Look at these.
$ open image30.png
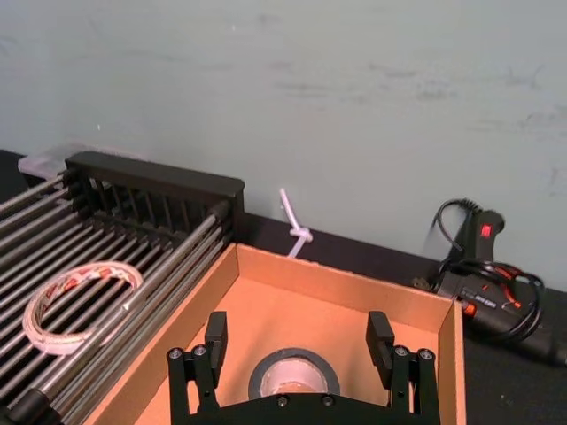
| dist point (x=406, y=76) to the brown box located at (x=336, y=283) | 189 mm |
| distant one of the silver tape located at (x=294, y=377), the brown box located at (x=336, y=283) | the brown box |
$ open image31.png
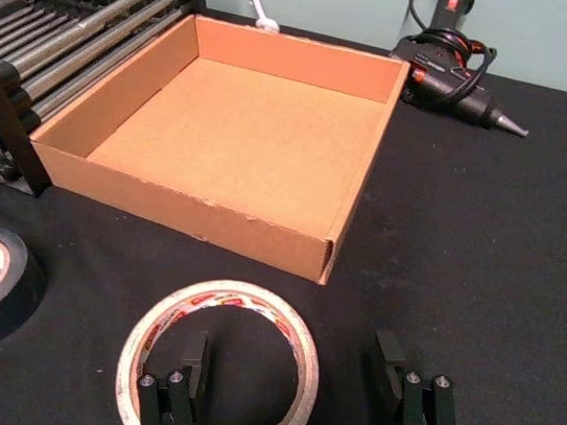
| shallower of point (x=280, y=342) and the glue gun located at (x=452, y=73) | point (x=280, y=342) |
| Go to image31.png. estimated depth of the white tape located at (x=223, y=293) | 219 mm |
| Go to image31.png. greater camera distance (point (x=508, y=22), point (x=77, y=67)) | point (x=508, y=22) |
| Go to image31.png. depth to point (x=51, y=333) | 206 mm |
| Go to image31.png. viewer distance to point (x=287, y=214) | 263 mm |
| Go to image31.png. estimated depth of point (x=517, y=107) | 356 mm |
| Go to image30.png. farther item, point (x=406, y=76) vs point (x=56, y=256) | point (x=56, y=256) |
